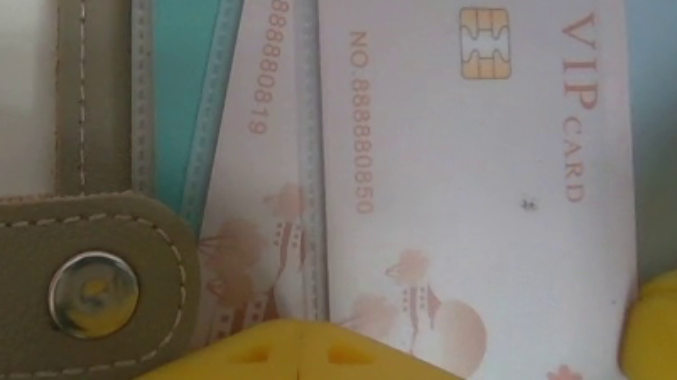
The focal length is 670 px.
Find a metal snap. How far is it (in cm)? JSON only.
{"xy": [95, 284], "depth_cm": 8.0}
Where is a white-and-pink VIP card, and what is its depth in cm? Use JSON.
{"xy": [478, 169], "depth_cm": 10.4}
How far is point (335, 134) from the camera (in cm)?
9.8
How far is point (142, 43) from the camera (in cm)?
9.7
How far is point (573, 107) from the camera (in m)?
0.111
